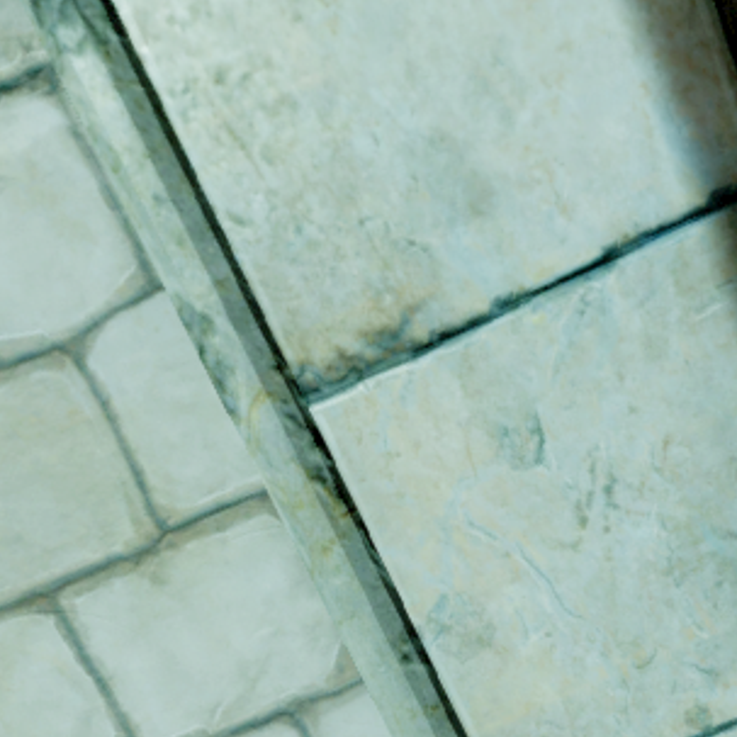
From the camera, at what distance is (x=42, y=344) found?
132 cm

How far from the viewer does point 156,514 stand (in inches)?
50.4

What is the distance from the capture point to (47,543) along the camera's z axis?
4.29 feet

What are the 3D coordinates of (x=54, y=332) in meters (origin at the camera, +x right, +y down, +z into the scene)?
(-0.45, -0.04, 1.31)

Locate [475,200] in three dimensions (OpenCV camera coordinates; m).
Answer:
(0.12, -0.17, 0.87)

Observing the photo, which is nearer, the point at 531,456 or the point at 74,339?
the point at 531,456

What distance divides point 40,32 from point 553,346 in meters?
0.59

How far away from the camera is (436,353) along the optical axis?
2.88ft

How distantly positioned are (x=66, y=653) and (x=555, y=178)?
1050 millimetres

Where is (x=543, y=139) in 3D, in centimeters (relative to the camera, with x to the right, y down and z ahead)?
(19, -24, 86)

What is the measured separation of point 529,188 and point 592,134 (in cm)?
9

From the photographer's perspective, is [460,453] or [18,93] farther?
[18,93]

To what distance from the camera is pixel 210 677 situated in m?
1.27

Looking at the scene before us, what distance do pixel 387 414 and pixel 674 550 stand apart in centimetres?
36

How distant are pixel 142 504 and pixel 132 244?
0.39 m

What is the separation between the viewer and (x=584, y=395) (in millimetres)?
849

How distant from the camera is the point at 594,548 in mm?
846

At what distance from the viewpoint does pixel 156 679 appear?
1281 mm

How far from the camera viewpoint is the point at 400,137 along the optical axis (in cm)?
88

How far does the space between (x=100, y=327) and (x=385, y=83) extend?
0.63m

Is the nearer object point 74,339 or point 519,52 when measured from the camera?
point 519,52
